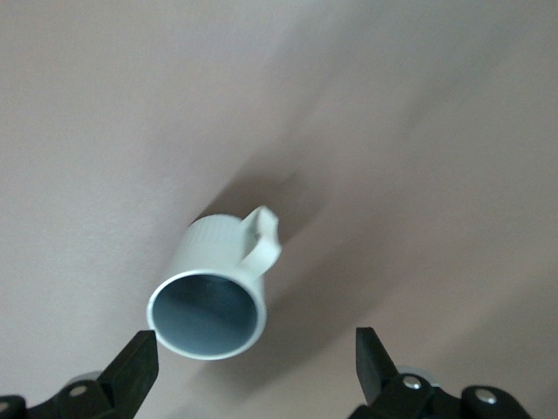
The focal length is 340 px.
### what is distance between the surface at x=516, y=58 and the surface at x=77, y=64
Tell me briefly.
Roughly 34.2 centimeters.

### Measured from the camera, is the surface at x=486, y=253 farther than the surface at x=516, y=58? (Y/N)
Y

### What distance is the surface at x=466, y=235 from the camera at? Answer in a sentence.
It's 33.1 centimeters away.

### Estimate the extra distance from the camera to the surface at x=487, y=352 compared with the surface at x=161, y=135. Answer in a sentence.
I'd say 11.1 centimeters.

### how far is the surface at x=487, y=352 from the surface at x=161, y=135 in real life
Tell me briefly.
Close to 42.5 centimeters.

### Please compute the straight-line distance between the surface at x=486, y=253 and the surface at x=466, y=235. Tell me briefly.
About 3.3 centimeters, straight-line.

### distance from camera to the surface at x=365, y=145? Tell me briefly.
About 29.0 centimeters.

